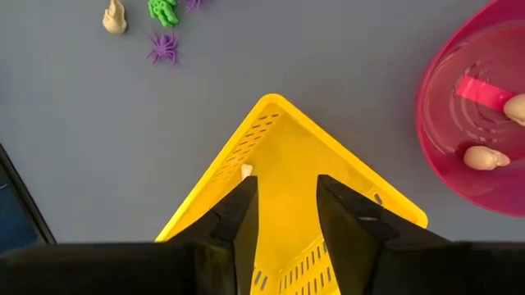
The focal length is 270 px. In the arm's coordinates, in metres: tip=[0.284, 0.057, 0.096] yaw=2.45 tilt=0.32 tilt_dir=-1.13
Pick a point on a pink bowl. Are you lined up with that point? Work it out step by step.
Pink bowl: at (444, 97)
Spot straight below the gripper: (313, 143)
Offset right in the image ≈ 0.081 m
Offset up in the image ≈ 0.036 m
Image right, in the arm's axes = (cos(yaw), sin(yaw)) = (cos(2.45), sin(2.45)) = (-0.770, 0.638)
Image up, in the arm's axes = (-sin(yaw), cos(yaw)) = (-0.638, -0.770)
Move = offset right × image right + offset up × image up = 0.081 × (-0.770, 0.638) + 0.036 × (-0.638, -0.770) = (-0.085, 0.024) m
Goal = tip + move = (0.284, 0.057) + (-0.085, 0.024) = (0.199, 0.081) m
Distance to move = √((-0.085)² + 0.024²) = 0.088 m
Lined up (within 0.02 m)? 0.088 ≥ 0.02, so no
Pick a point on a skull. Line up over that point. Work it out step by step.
Skull: at (481, 157)
Spot straight below the gripper: (313, 143)
Offset right in the image ≈ 0.102 m
Offset up in the image ≈ 0.000 m
Image right, in the arm's axes = (cos(yaw), sin(yaw)) = (cos(2.45), sin(2.45)) = (-0.770, 0.638)
Image up, in the arm's axes = (-sin(yaw), cos(yaw)) = (-0.638, -0.770)
Move = offset right × image right + offset up × image up = 0.102 × (-0.770, 0.638) + 0.000 × (-0.638, -0.770) = (-0.079, 0.065) m
Goal = tip + move = (0.284, 0.057) + (-0.079, 0.065) = (0.205, 0.122) m
Distance to move = √((-0.079)² + 0.065²) = 0.102 m
Already lined up (within 0.02 m)? 0.102 ≥ 0.02, so no
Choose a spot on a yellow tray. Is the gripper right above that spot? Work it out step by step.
Yellow tray: at (282, 164)
Spot straight below the gripper: (313, 143)
Offset right in the image ≈ -0.024 m
Offset up in the image ≈ -0.017 m
Image right, in the arm's axes = (cos(yaw), sin(yaw)) = (cos(2.45), sin(2.45)) = (-0.770, 0.638)
Image up, in the arm's axes = (-sin(yaw), cos(yaw)) = (-0.638, -0.770)
Move = offset right × image right + offset up × image up = -0.024 × (-0.770, 0.638) + (-0.017) × (-0.638, -0.770) = (0.029, -0.002) m
Goal = tip + move = (0.284, 0.057) + (0.029, -0.002) = (0.313, 0.055) m
Distance to move = √(0.029² + (-0.002)²) = 0.029 m
Lined up (within 0.02 m)? 0.029 ≥ 0.02, so no
